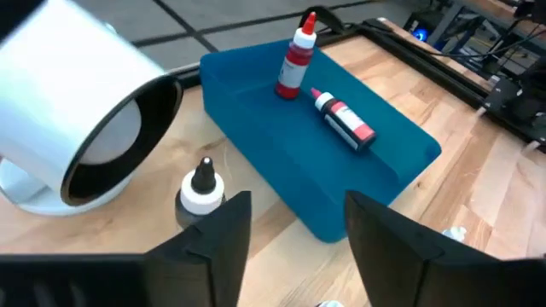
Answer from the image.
Query: Depth-wise, which is further back, the small bottle at <350, 126> or the black cap?
Result: The small bottle
Query: For a two-finger grasp, how wide is the small bottle at <350, 126>?
Result: About 0.033 m
Query: From the small bottle at <350, 126>, how far is the black cap at <203, 180>?
Result: About 0.257 m
